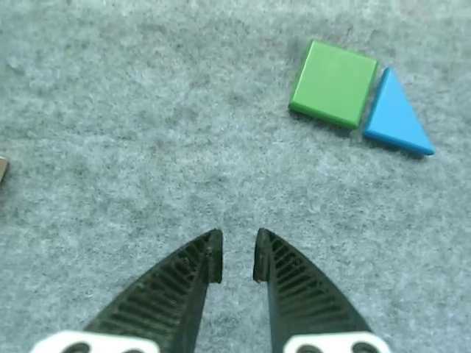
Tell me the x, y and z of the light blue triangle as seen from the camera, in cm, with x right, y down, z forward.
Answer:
(7.4, -3.0, 16.6)
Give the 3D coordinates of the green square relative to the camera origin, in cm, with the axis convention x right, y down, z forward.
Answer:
(4.5, -4.6, 16.4)
